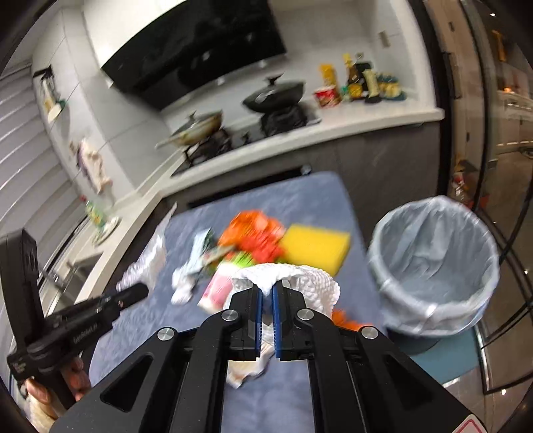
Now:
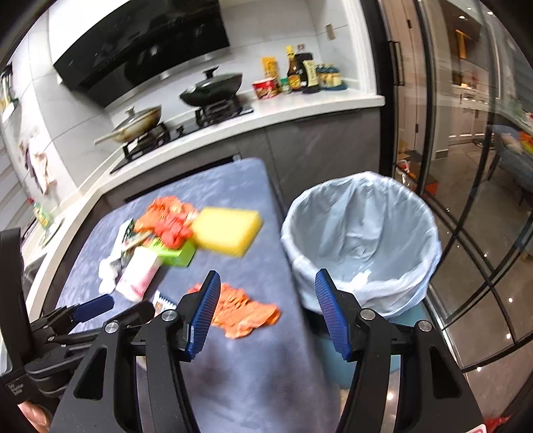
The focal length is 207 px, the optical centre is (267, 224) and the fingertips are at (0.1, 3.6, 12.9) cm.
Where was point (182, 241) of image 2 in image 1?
[274, 260]
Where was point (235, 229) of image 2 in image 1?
[328, 251]
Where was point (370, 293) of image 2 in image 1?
[446, 313]
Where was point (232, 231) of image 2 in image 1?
[324, 253]
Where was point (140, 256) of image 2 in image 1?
[225, 271]
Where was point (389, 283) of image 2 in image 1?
[461, 305]
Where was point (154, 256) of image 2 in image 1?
[240, 271]
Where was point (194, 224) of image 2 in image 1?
[283, 242]
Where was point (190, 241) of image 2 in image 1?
[281, 259]
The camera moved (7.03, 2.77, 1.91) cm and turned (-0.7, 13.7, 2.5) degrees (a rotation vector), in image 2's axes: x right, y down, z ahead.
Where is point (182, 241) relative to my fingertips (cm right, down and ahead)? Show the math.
Match in image 1: (274, 260)
Lens distortion: too large to triangulate
Estimated depth: about 30.6 cm
Right of the camera: about -13.4 cm
Down from the camera: about 2.7 cm
From the fingertips = (right, down, depth) - fingertips = (-13.4, 2.7, 30.6) - (0.1, 3.6, 12.9) = (-13.5, -0.9, 17.7) cm
If I closed now, would that point be between the fingertips? no
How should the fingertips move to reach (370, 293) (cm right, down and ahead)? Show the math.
Match in image 1: (446, 313)
Lens distortion: too large to triangulate
Estimated depth: about 20.3 cm
Right of the camera: about 11.6 cm
Down from the camera: about 7.8 cm
From the fingertips = (right, down, depth) - fingertips = (11.6, 7.8, 20.3) - (0.1, 3.6, 12.9) = (11.5, 4.2, 7.4) cm
If I closed now, would that point be between the fingertips? no
